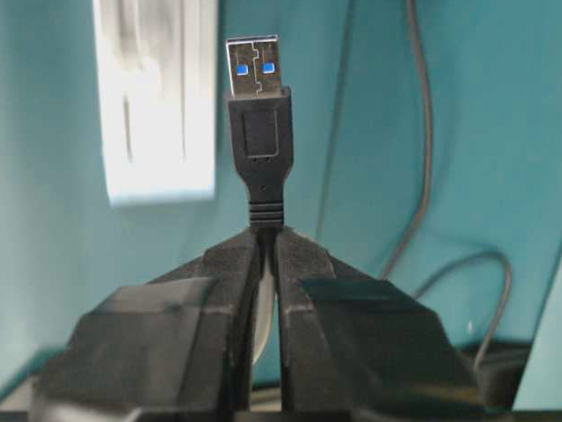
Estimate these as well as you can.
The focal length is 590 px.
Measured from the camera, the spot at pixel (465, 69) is 14.8 inches away.
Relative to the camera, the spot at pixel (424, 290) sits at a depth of 17.9 inches.
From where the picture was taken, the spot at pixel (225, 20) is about 12.7 inches away.
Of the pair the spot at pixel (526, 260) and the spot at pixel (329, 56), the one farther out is the spot at pixel (526, 260).
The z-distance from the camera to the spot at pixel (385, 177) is 16.0 inches.
